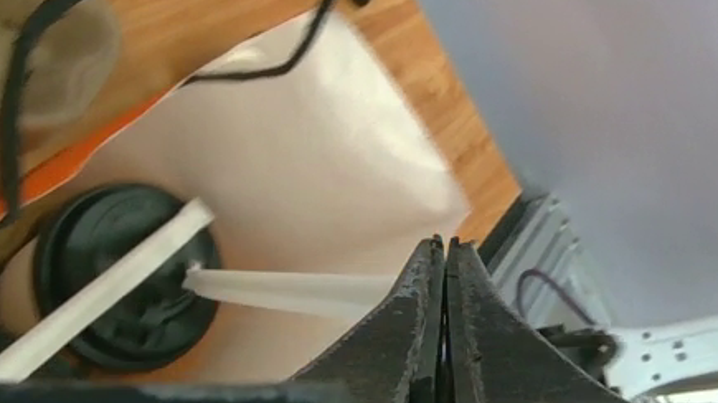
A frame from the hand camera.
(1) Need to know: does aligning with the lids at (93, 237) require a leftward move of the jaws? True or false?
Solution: True
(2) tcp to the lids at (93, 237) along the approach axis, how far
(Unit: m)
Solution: 0.094 metres
